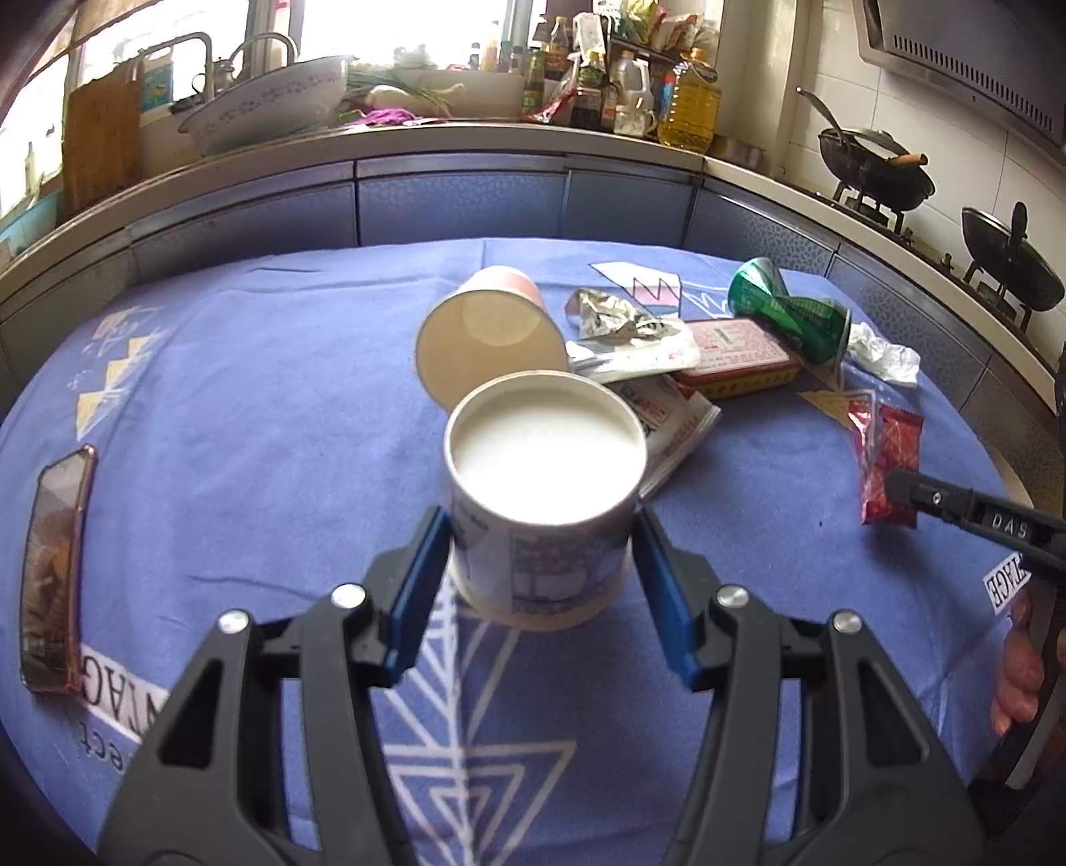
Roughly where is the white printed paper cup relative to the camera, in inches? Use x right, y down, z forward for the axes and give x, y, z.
(0.0, 0.4, 4.0)

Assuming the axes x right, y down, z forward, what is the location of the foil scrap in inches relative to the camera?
(1.8, -2.6, 9.7)

